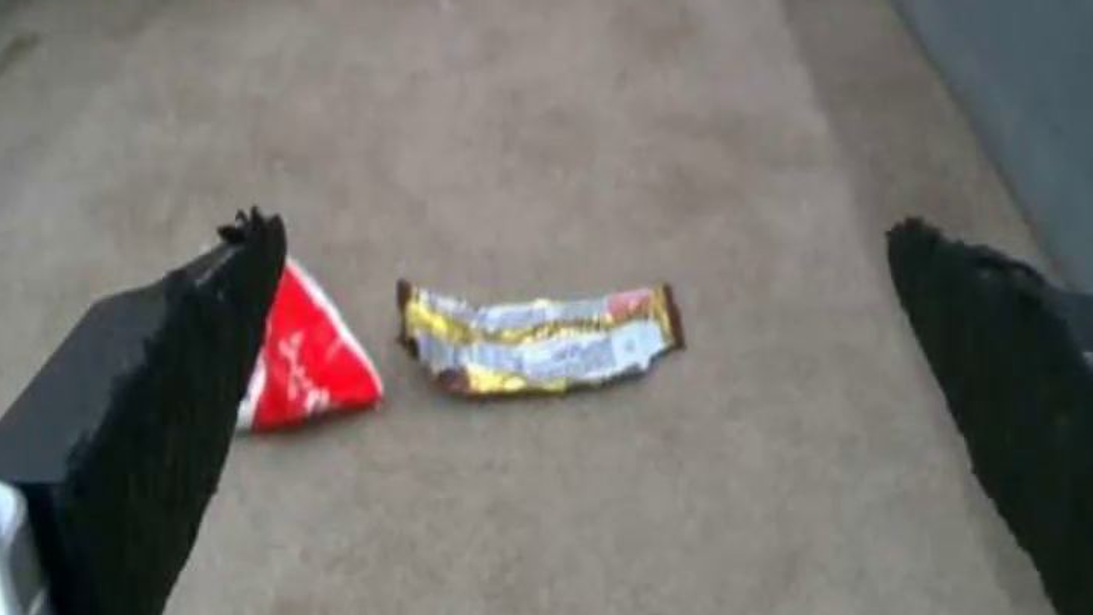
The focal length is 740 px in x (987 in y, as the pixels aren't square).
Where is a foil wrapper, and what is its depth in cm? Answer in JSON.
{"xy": [539, 340], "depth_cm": 51.8}
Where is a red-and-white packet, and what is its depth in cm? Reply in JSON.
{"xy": [307, 356], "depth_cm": 49.7}
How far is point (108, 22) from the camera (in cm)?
97.1
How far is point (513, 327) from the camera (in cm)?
52.8
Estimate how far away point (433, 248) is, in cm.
61.4
